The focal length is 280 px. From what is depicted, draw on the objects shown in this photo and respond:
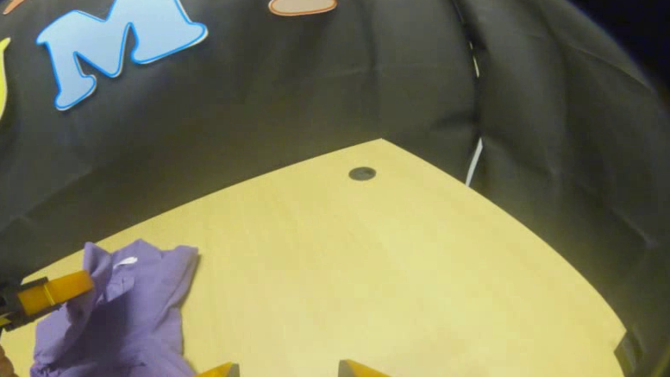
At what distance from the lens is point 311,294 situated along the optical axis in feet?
1.018

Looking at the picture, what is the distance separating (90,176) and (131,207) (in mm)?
138

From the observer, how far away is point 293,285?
0.327m

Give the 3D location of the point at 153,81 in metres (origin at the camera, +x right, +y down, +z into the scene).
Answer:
(-0.337, -0.267, 0.431)

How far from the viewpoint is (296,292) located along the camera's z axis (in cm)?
31.6

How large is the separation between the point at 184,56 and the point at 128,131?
213 millimetres

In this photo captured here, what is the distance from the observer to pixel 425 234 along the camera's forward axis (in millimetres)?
373

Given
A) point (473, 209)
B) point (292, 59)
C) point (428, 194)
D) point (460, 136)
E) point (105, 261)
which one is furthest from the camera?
point (460, 136)

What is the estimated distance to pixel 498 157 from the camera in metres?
0.642

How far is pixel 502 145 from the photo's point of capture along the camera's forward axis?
620 millimetres

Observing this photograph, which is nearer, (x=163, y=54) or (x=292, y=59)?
(x=163, y=54)

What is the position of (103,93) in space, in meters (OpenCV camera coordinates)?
(-0.444, -0.259, 0.391)

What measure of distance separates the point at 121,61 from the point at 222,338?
596 mm

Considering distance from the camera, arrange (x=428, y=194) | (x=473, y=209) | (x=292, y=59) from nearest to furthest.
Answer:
(x=473, y=209) → (x=428, y=194) → (x=292, y=59)

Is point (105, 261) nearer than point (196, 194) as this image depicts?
Yes

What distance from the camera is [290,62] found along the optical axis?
1.756 ft

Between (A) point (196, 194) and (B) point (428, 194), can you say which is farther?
(A) point (196, 194)

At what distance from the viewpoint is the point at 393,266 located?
331mm

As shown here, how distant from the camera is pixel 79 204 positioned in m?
0.458

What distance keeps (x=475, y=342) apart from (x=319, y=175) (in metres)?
0.456

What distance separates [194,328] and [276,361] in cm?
13.1

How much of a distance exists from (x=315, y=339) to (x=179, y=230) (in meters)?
0.391

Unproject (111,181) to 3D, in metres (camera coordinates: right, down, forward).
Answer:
(-0.494, -0.047, 0.479)
